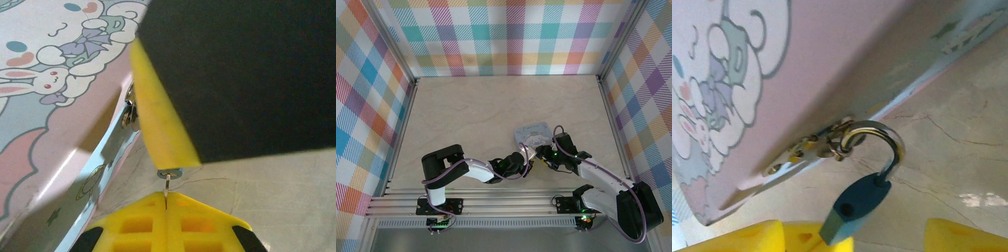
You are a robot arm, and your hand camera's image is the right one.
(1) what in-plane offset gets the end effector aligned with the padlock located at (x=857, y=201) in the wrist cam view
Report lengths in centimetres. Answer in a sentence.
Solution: In the plane normal to the approach direction, the tool must move to align with the padlock located at (x=857, y=201) by 0.2 cm to the right and 1.1 cm up.
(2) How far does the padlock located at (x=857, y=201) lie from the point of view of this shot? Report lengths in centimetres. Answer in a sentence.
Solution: The depth of the padlock located at (x=857, y=201) is 9.1 cm.
